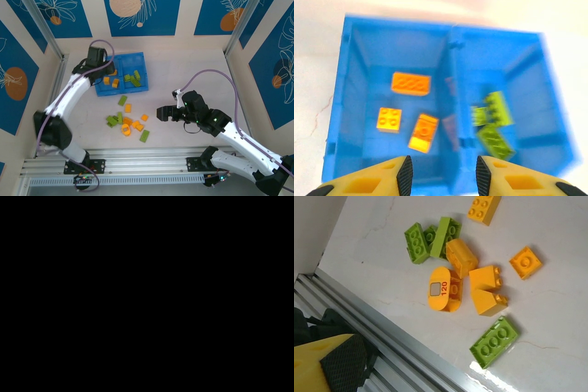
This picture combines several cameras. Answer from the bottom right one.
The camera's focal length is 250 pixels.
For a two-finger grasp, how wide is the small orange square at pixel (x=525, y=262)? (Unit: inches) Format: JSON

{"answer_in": 1.3}

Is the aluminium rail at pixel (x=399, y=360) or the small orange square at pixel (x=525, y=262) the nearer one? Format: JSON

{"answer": "small orange square"}

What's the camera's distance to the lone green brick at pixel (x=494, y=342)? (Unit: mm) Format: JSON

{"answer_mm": 312}

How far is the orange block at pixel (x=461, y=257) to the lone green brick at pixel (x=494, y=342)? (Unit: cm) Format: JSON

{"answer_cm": 11.9}

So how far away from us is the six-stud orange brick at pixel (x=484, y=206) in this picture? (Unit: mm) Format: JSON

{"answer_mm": 355}

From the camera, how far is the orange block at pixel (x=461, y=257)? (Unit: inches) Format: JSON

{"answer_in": 13.5}

